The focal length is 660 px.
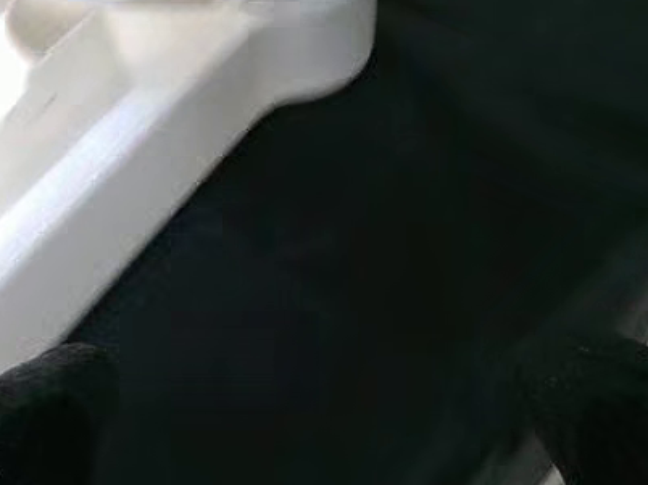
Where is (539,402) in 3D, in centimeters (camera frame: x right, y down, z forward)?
(3.1, 2.3, 9.6)

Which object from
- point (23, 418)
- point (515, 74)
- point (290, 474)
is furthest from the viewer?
point (515, 74)

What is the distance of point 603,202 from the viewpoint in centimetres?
21.1

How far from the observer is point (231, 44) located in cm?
21.5

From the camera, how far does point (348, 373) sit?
0.186m

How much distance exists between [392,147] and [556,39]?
3.20 inches

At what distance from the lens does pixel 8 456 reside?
2.55 inches

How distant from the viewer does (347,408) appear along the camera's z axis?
18.1cm

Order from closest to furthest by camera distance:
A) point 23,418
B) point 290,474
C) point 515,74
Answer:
point 23,418 → point 290,474 → point 515,74

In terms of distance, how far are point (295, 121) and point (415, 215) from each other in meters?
0.057

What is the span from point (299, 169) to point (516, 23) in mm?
107

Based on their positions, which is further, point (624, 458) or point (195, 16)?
point (195, 16)

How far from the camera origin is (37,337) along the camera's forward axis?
0.607 feet

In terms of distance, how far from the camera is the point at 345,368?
187mm

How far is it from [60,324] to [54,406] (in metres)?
0.125

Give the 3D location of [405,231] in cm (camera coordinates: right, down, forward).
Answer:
(2.5, -0.3, 21.0)

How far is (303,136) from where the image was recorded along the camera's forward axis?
9.13 inches

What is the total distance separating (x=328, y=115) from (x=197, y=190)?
2.14 inches

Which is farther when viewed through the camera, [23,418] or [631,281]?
[631,281]

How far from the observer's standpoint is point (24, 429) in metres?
0.069

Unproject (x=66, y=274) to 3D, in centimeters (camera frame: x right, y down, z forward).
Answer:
(-7.4, 0.9, 18.5)

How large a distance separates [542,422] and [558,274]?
0.364ft
